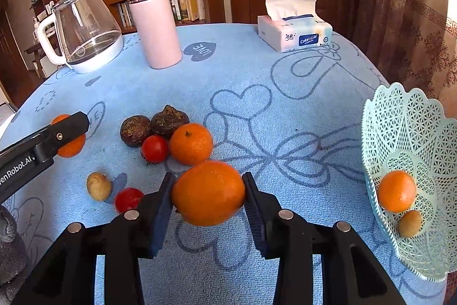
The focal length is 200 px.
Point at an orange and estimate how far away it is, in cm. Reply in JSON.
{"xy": [208, 193], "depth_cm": 9.5}
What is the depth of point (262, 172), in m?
0.169
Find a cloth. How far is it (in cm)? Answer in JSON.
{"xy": [282, 118], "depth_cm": 20.8}
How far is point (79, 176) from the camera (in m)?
0.190
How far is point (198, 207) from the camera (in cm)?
9.4
